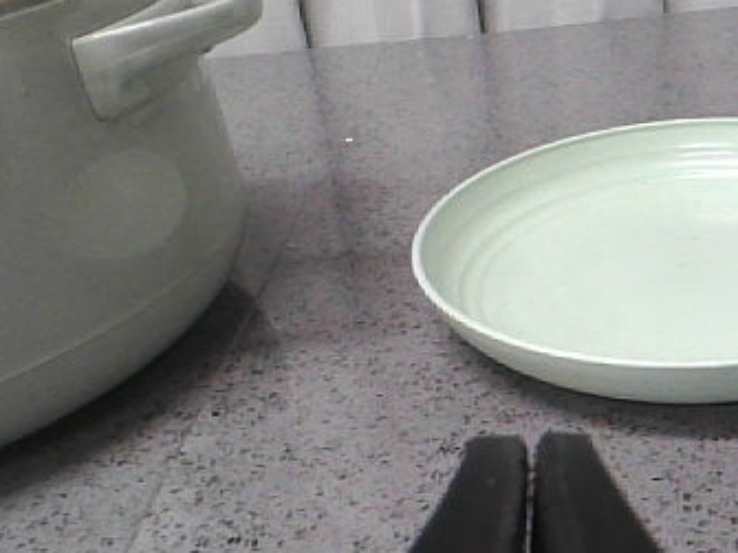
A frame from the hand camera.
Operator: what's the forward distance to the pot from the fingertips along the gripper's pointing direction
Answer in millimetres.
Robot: 181 mm
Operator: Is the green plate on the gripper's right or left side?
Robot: Right
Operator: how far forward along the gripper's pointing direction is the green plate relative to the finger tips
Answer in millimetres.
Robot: 274 mm
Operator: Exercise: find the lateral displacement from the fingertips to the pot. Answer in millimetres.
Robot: Left 142 mm
